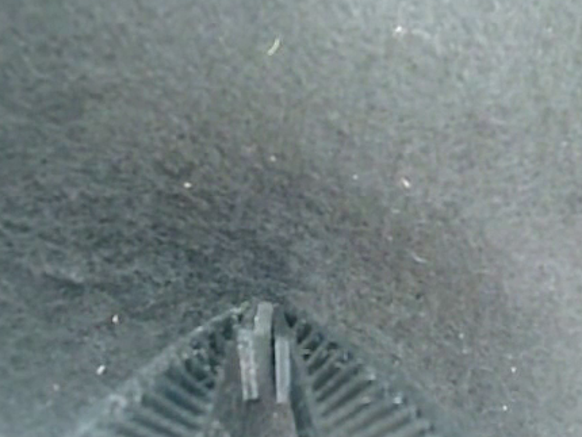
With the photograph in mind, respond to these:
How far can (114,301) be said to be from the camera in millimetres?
131

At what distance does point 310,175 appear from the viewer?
0.129 metres

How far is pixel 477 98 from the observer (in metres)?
0.129

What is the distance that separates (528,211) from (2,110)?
0.367 ft

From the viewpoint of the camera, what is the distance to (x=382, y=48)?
0.124 metres

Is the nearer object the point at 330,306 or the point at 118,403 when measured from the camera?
the point at 118,403

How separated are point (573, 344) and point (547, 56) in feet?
0.222

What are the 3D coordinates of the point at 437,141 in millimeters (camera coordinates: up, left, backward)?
(16, -31, -130)

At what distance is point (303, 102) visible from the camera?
12.5 cm

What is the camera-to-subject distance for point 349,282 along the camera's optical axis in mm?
136

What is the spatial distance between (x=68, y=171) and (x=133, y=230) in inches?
0.68

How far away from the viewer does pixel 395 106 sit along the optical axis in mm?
127

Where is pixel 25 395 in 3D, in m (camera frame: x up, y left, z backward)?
(-0.038, 0.057, -0.135)

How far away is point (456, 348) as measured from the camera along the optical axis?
5.63 inches

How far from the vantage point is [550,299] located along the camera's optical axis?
143 millimetres

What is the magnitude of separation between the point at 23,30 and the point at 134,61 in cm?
2.1

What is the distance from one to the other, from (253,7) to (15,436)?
4.14 inches

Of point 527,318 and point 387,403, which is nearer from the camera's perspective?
point 387,403

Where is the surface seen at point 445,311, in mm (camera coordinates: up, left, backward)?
(-21, -35, -140)

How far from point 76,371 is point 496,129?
0.104 m
